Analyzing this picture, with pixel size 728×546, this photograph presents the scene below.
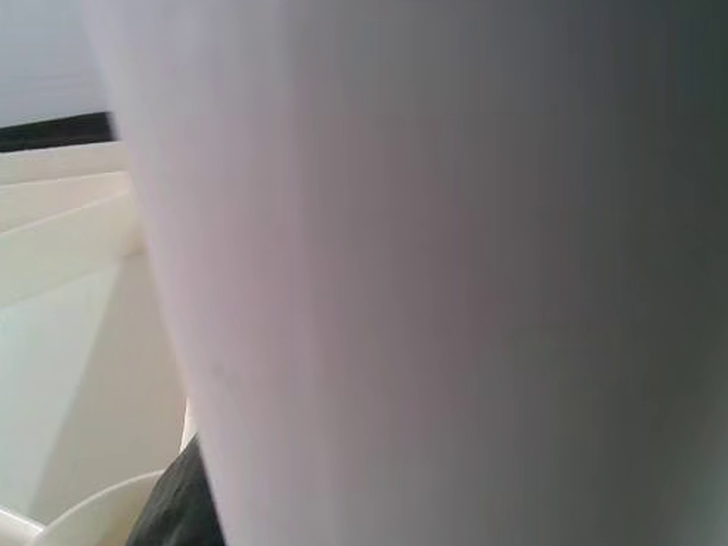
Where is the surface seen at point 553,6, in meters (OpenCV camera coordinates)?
(0.013, -0.018, 0.041)

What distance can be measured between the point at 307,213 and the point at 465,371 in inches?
0.74

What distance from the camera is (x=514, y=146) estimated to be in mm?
44

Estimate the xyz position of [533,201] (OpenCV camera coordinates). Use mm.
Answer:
(13, -5, 45)

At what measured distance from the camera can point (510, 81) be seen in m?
0.043

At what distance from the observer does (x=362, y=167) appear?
0.154 feet

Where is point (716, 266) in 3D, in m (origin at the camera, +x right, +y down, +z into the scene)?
(0.030, -0.001, 0.051)

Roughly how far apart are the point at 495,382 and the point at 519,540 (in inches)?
0.72

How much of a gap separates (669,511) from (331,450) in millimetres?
34

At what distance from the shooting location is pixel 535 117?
0.142ft

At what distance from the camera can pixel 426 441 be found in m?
0.054

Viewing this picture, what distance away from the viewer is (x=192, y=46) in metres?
0.073

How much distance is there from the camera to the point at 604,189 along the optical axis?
4.5cm

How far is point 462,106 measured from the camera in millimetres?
44

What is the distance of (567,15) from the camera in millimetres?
41

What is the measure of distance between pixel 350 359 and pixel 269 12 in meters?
0.029

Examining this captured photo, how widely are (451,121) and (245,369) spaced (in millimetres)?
32
